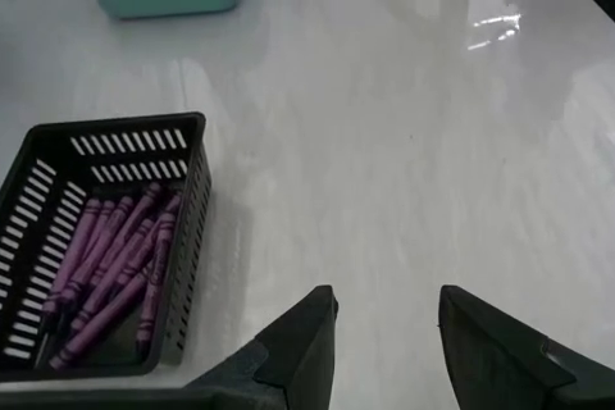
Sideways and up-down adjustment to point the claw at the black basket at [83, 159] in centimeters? left: 19.0; up: 0.8
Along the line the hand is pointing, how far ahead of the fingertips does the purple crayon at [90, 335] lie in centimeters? 10.7
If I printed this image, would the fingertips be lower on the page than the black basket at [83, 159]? yes
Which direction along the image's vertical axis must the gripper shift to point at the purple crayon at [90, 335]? down
